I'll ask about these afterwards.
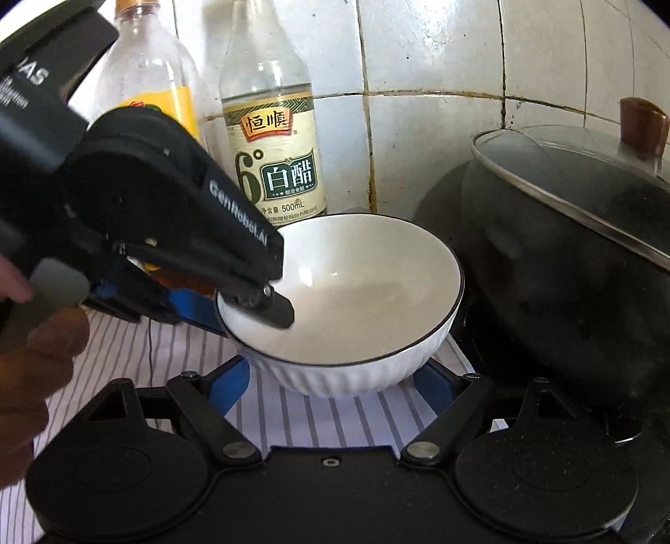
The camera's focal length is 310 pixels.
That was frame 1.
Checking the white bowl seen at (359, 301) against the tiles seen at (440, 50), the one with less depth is the white bowl.
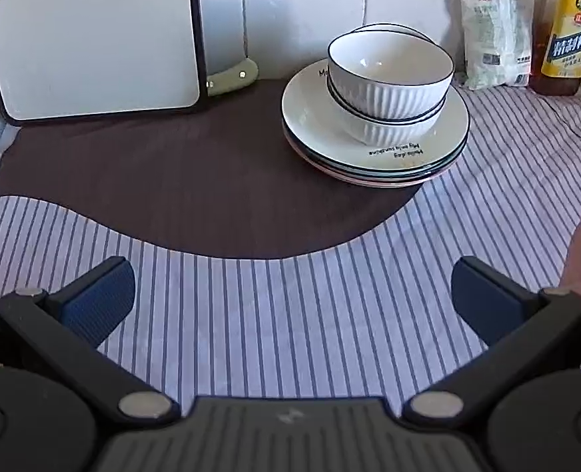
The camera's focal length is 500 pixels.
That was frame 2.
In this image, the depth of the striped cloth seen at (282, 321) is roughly 0.406 m.
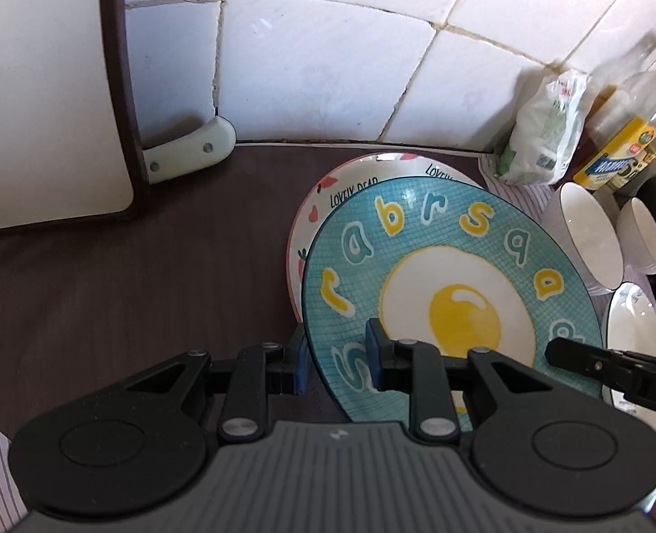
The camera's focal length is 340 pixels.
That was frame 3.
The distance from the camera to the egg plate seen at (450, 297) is 0.187 m.
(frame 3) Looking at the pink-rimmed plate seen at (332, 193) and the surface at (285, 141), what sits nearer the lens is the pink-rimmed plate seen at (332, 193).
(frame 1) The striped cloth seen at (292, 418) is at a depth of 0.158 m.
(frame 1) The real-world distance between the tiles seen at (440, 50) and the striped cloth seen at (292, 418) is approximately 0.307 m.
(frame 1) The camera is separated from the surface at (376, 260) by 0.174 m.
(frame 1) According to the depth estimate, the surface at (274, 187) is 0.197 m from the camera.
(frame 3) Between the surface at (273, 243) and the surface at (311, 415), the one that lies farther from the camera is the surface at (273, 243).
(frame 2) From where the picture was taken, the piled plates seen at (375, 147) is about 0.465 m away.
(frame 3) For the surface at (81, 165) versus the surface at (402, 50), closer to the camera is the surface at (81, 165).
